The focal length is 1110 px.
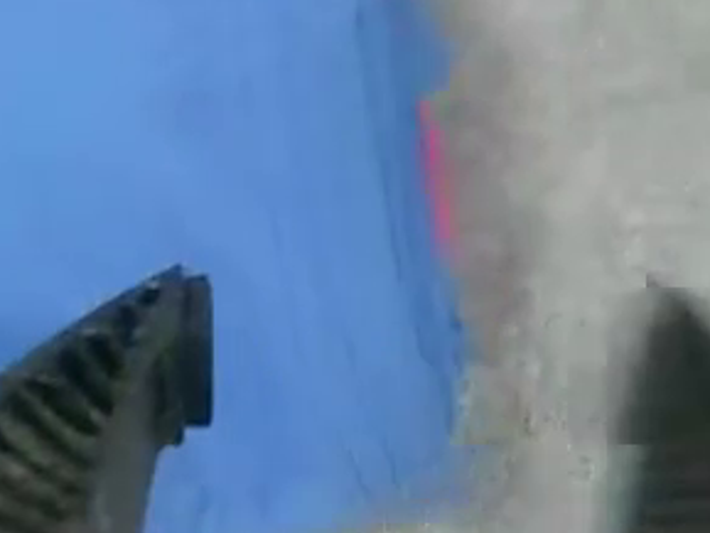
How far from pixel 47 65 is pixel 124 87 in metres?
0.014

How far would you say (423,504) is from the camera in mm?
262

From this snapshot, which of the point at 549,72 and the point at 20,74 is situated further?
the point at 549,72

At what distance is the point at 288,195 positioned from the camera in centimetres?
20.5

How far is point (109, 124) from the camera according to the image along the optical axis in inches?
7.91

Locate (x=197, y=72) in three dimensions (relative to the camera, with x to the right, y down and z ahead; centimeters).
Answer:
(-2.9, -3.5, 20.0)

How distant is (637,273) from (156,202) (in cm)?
12.1

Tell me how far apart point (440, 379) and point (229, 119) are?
6.6cm

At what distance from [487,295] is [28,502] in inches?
6.87

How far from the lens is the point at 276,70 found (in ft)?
0.660

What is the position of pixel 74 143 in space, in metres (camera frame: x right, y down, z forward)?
(-0.052, -0.022, 0.201)

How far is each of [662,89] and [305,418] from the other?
11.6cm

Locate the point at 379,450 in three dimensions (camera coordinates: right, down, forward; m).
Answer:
(0.005, 0.035, 0.221)

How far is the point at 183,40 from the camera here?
199mm

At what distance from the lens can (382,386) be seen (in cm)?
21.8

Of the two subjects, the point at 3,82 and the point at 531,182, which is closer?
the point at 3,82

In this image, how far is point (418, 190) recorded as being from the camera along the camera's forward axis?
21.4cm

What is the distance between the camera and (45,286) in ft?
0.672

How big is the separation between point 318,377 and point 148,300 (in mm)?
88

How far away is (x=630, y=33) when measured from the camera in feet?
0.848

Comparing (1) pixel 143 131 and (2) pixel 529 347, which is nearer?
(1) pixel 143 131
